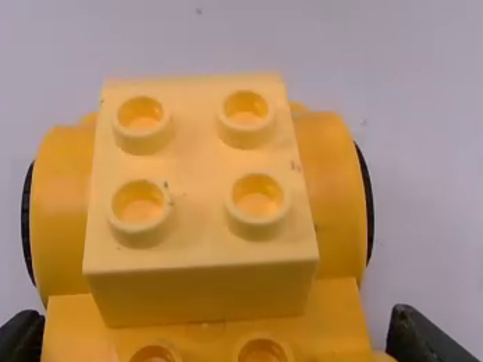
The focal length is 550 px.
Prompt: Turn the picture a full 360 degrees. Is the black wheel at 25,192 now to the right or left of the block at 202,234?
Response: left

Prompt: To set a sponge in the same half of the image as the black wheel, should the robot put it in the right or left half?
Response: left

